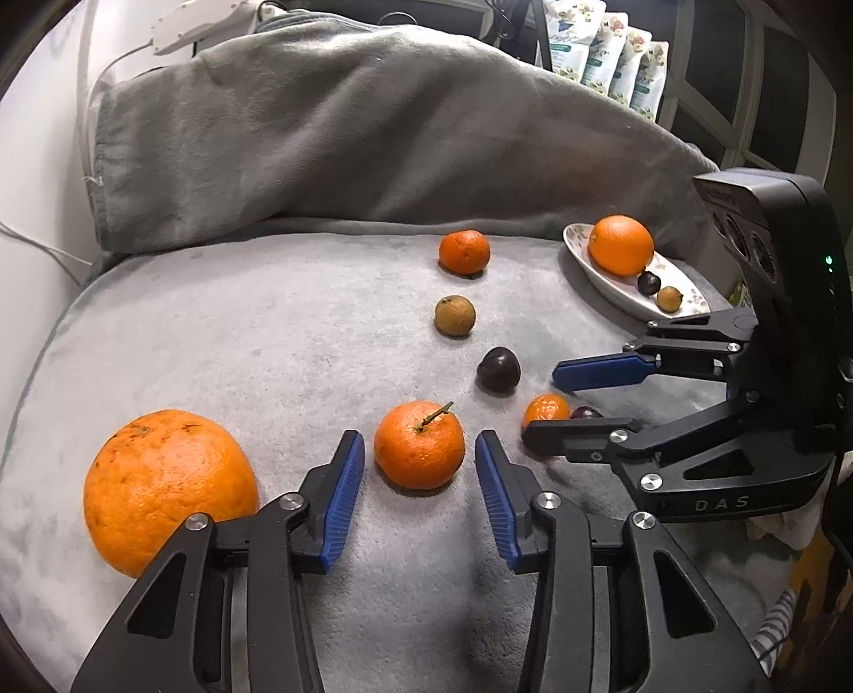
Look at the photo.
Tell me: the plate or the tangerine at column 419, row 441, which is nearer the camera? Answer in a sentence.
Of the plate and the tangerine at column 419, row 441, the lower depth value goes to the tangerine.
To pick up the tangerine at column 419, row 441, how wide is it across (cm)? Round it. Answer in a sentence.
The tangerine at column 419, row 441 has a width of 4 centimetres.
